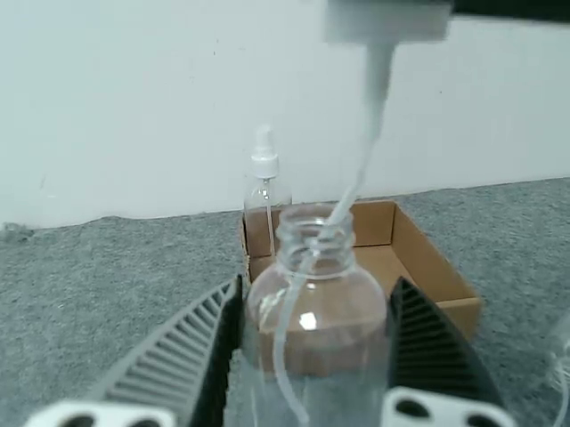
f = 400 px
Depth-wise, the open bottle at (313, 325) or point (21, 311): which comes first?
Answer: open bottle at (313, 325)
